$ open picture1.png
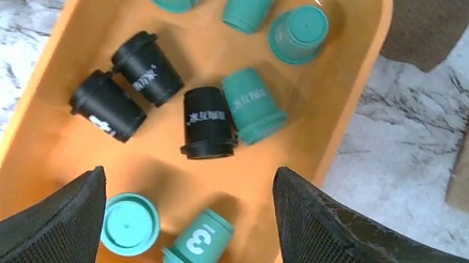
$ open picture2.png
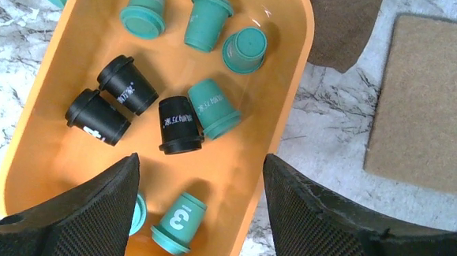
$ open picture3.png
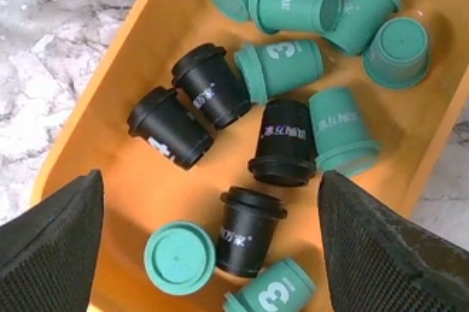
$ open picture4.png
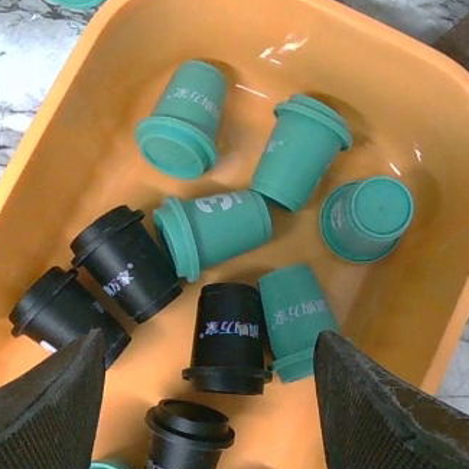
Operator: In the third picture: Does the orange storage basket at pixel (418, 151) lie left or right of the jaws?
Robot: right
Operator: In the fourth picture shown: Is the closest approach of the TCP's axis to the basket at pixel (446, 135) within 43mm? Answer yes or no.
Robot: no
